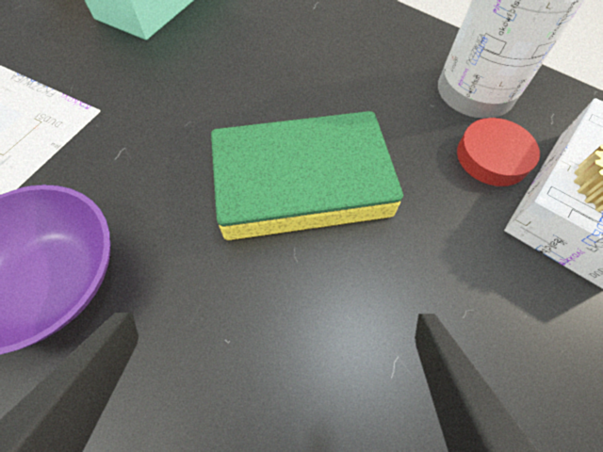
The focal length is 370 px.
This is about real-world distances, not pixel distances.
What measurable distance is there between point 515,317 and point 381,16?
288mm

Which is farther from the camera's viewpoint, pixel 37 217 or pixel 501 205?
pixel 501 205

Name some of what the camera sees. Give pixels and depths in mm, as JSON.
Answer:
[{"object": "bowl", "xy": [47, 261], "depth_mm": 220}, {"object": "box", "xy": [561, 205], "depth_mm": 204}, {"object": "sponge", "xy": [302, 174], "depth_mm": 228}, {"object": "cap", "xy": [497, 152], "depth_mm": 252}]

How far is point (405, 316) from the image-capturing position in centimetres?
21.1

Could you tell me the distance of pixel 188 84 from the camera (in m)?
0.299

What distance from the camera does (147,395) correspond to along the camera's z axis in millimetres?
190

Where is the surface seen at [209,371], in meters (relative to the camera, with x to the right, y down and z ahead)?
(-0.049, 0.078, 0.196)

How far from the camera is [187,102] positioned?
0.289m

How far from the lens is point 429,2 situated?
168.3 cm

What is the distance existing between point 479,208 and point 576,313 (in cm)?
8.1

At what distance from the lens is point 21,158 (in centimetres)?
26.1

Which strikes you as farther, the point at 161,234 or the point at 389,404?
the point at 161,234

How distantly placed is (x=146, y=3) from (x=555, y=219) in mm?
344

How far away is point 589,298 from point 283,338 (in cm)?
18.2

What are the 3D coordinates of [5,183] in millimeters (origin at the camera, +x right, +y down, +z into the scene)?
(-203, -29, 251)

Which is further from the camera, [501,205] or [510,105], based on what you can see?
[510,105]

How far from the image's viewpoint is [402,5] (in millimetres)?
353

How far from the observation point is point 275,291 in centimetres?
21.7
